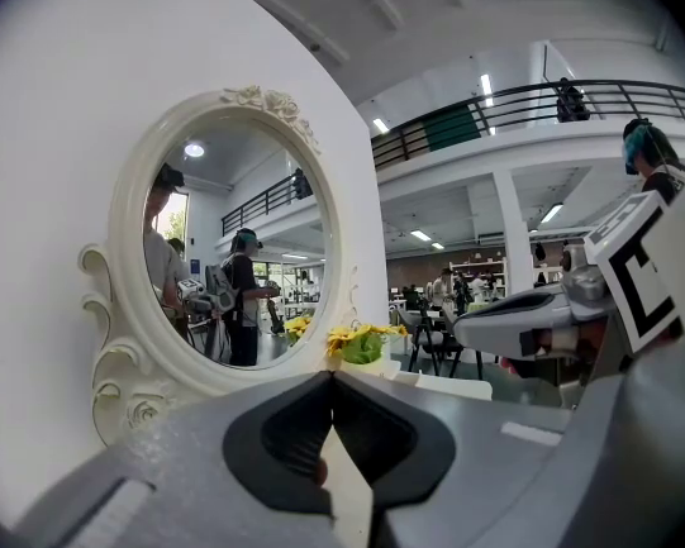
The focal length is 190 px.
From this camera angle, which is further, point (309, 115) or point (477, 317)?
point (309, 115)

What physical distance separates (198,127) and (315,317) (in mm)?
503

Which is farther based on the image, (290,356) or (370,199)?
(370,199)

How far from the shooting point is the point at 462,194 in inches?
114.51

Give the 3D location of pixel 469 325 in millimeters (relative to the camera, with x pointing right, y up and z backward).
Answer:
(107, -43, -142)

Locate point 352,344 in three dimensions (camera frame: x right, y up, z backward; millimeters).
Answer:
(25, -164, -425)

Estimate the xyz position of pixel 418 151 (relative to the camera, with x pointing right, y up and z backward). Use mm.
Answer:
(1215, 1937, -2646)

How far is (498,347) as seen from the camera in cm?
11.9

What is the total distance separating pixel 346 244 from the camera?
57.7cm

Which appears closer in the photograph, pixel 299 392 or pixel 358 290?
pixel 299 392

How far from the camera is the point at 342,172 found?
61.1 centimetres

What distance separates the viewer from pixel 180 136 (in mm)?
212

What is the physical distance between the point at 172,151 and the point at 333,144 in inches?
19.86

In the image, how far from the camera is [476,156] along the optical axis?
2.014 meters

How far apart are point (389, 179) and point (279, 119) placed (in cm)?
276.5

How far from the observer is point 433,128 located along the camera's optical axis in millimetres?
2483

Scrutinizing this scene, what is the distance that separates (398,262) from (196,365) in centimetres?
536.1

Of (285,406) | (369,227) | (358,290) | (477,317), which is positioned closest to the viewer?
(285,406)

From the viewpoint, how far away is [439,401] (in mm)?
66

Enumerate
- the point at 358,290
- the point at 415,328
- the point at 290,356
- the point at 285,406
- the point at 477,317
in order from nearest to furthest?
the point at 285,406 < the point at 477,317 < the point at 290,356 < the point at 358,290 < the point at 415,328

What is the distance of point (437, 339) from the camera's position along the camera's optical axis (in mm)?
2049

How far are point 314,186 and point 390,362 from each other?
599mm

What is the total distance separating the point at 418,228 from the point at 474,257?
2014mm
